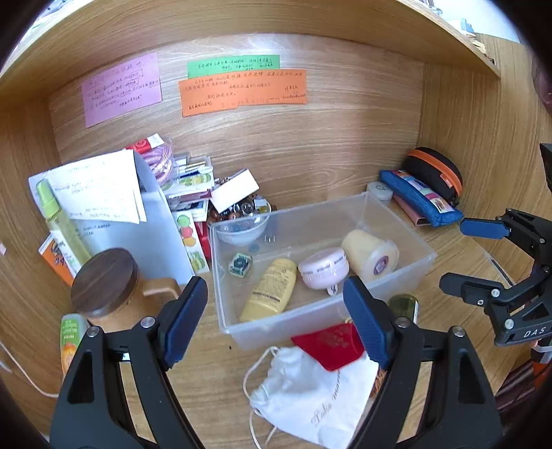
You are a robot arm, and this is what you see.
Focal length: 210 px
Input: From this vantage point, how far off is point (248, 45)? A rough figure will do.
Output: 24 centimetres, roughly.
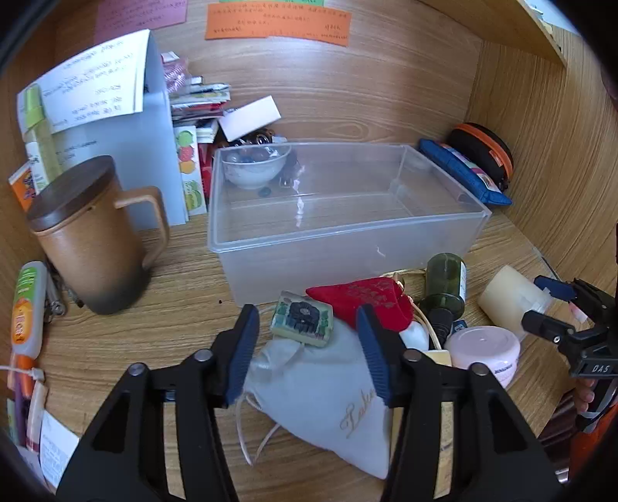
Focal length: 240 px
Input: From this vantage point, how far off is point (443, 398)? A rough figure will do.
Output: 6 centimetres, roughly.
